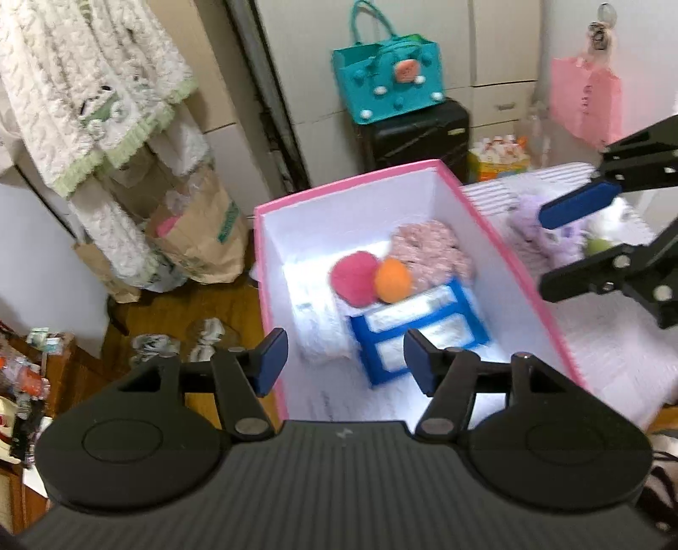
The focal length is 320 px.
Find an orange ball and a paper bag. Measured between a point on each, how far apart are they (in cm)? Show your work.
Orange ball: pixel (394, 281), depth ≈ 31.8 cm
Paper bag: pixel (204, 237), depth ≈ 94.3 cm
Difference across the image ≈ 50.4 cm
Depth difference = 94.3 - 31.8 = 62.5 cm
Total distance = √(difference across the image² + depth difference²) = √(50.4² + 62.5²) = 80.3 cm
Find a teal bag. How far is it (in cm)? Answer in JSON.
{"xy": [390, 81], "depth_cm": 75.6}
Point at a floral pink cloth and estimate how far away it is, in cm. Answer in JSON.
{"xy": [432, 250], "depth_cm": 34.0}
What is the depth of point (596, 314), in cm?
28.6
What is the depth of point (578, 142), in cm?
88.3
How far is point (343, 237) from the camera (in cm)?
38.0
